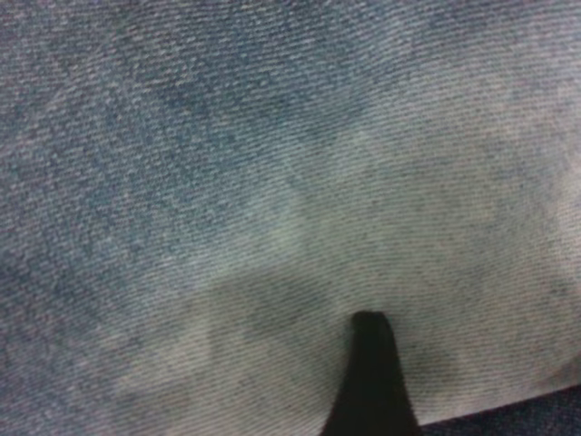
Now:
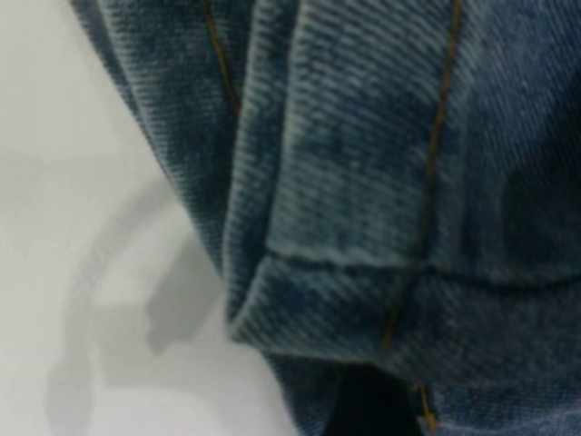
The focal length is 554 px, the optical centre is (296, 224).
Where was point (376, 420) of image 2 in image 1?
on the gripper
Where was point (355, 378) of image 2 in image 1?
on the gripper
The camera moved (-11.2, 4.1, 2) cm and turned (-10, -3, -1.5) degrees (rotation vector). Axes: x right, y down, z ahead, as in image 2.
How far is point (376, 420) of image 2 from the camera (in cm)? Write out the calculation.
Match in image 1: it moves with the camera, so can't triangulate
Depth by eye ≈ 8.5 cm
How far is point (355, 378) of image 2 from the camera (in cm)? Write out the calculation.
Match in image 1: it moves with the camera, so can't triangulate
Depth by eye ≈ 9.8 cm
